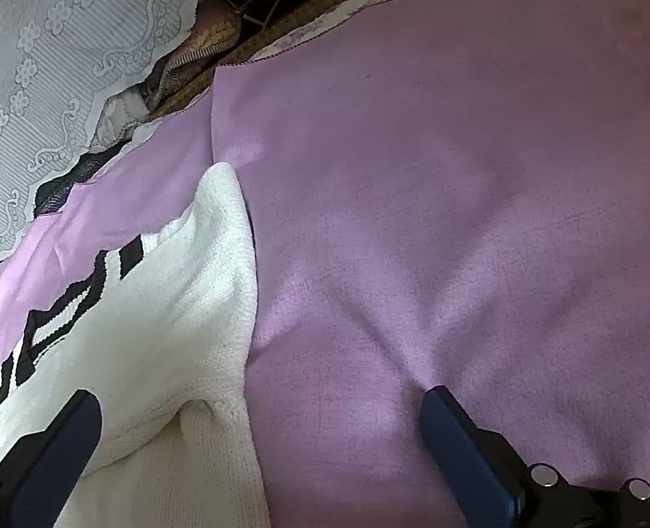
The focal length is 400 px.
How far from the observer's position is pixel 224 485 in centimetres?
10.8

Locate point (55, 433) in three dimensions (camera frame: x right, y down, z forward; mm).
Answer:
(-63, 40, 72)

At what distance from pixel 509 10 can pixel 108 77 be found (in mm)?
482

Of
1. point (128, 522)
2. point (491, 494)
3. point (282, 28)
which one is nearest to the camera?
point (491, 494)

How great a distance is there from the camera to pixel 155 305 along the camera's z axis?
0.180 metres

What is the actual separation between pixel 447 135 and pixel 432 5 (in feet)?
0.411

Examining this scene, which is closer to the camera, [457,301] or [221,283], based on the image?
[457,301]

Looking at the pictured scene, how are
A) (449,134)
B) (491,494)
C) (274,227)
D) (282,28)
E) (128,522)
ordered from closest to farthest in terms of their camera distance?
1. (491,494)
2. (128,522)
3. (449,134)
4. (274,227)
5. (282,28)

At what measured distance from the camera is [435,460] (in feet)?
0.294

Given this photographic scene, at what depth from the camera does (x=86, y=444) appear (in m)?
0.085

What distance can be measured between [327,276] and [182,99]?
1.341 ft

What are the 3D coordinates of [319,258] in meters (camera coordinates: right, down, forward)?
(-0.002, -0.002, 0.149)

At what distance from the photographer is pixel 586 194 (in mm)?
105

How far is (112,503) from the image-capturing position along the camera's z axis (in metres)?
0.118

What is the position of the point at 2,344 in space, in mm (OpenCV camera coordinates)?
(-353, 88, 327)

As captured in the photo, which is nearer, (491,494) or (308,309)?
(491,494)

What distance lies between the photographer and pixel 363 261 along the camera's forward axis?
13.6cm

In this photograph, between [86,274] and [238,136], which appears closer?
[238,136]

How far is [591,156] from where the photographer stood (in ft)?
0.359

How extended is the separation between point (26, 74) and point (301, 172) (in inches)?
20.11

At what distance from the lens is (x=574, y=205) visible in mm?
106

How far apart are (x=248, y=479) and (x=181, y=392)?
43 mm

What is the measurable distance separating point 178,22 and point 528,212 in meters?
0.456
